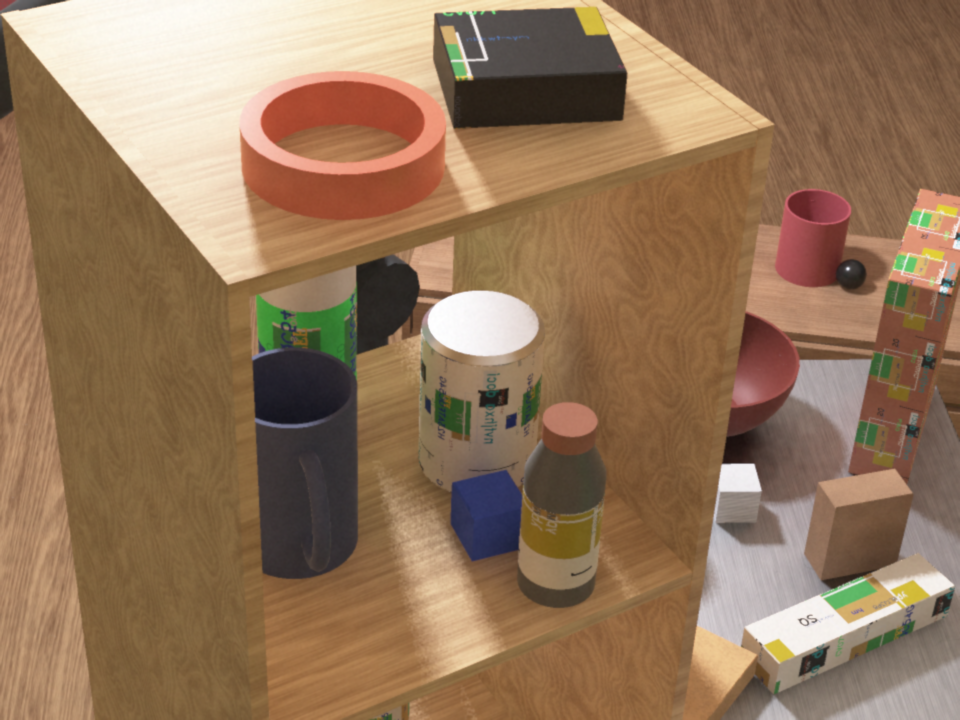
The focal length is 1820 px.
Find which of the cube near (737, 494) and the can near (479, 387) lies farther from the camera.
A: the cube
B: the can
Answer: A: the cube
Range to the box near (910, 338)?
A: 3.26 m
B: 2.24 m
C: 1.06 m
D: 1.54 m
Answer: D: 1.54 m
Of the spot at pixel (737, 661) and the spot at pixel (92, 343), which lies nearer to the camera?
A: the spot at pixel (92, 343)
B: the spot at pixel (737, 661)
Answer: A: the spot at pixel (92, 343)
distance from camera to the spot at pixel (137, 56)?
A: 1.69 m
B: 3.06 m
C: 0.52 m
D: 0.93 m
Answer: D: 0.93 m
